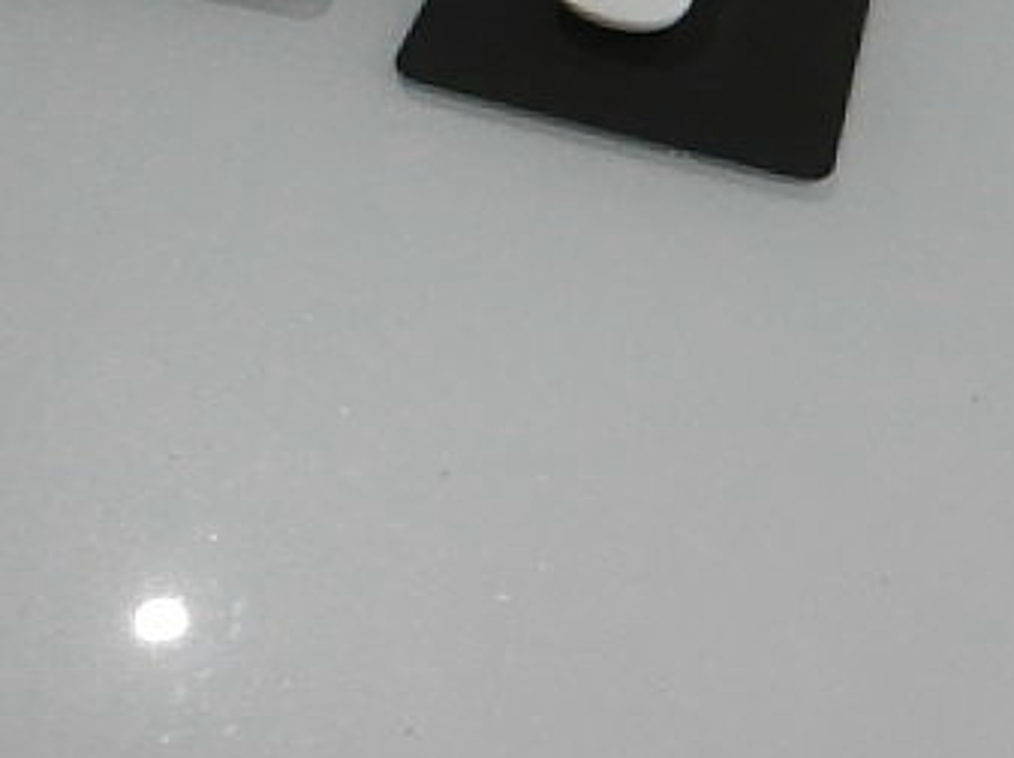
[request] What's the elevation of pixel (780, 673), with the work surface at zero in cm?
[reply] 0.0 cm.
